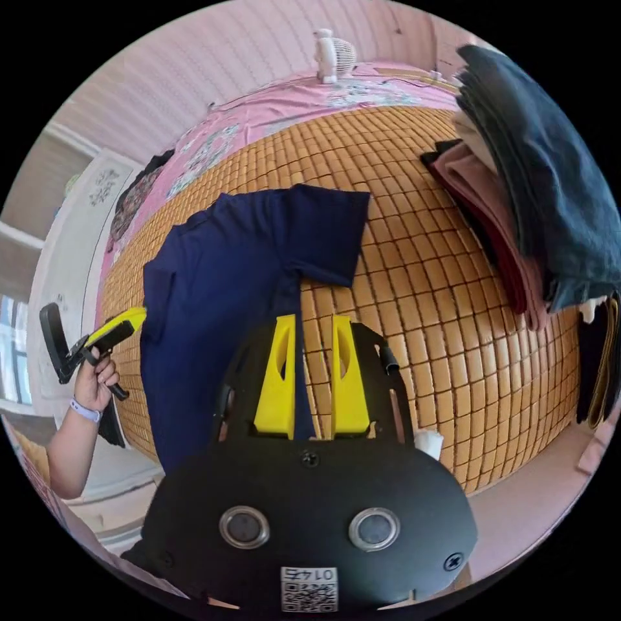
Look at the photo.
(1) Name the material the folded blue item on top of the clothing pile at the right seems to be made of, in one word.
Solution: Denim
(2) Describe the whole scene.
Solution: A dark blue shirt is spread out on a tan mat made of small tiles, with a black and yellow gripper in front of it. A person's hand holds another black and yellow tool at the left, and a pile of folded clothes sits at the right. Behind them are pink patterned fabric and a small white object near a pale pink wall.
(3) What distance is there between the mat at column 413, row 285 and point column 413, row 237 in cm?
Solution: around 7 centimetres
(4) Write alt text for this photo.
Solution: A gripper with yellow jaws hovers over a navy short-sleeved shirt laid out on a tiled tan mat, with folded clothes stacked nearby.
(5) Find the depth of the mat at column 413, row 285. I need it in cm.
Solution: around 19 centimetres
